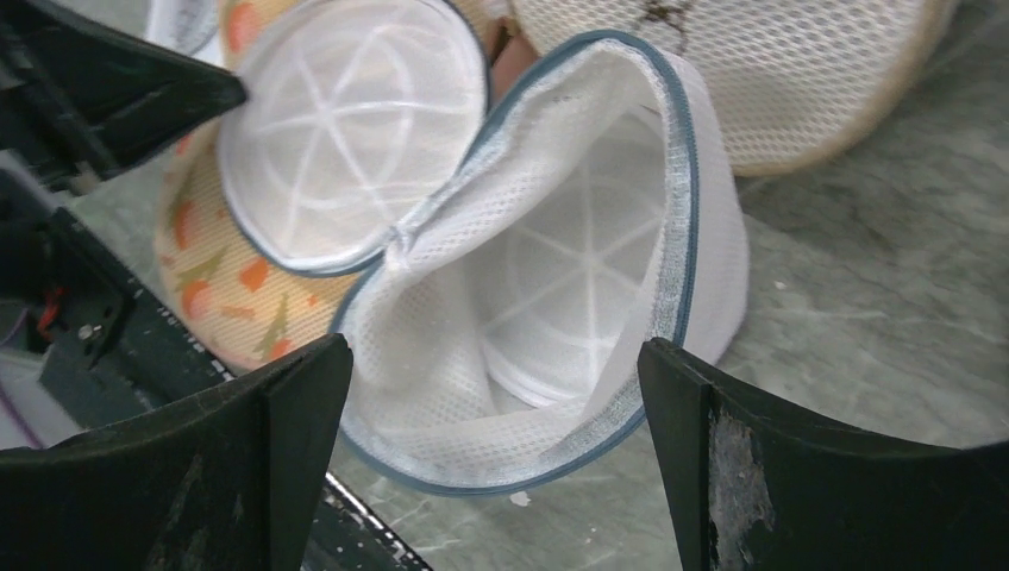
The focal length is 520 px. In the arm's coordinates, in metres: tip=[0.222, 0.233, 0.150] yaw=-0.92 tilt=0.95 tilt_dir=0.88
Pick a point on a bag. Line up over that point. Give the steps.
Bag: pixel (559, 274)
Going straight down, the gripper lands at: (583, 328)
Error right in the picture ~ -0.011 m
Error up in the picture ~ 0.030 m
Picture right, in the arm's axes = (cos(yaw), sin(yaw)) = (cos(-0.92), sin(-0.92)) = (0.606, -0.796)
Picture up, in the arm's axes = (-sin(yaw), cos(yaw)) = (0.796, 0.606)
Move = error right * picture right + error up * picture up = -0.011 * (0.606, -0.796) + 0.030 * (0.796, 0.606) = (0.017, 0.027) m
Target = tip + move = (0.222, 0.233) + (0.017, 0.027) = (0.239, 0.260) m
Distance to move = sqrt(0.017**2 + 0.027**2) = 0.032 m
Lined up to begin with (within 0.02 m)? 0.032 >= 0.02, so no
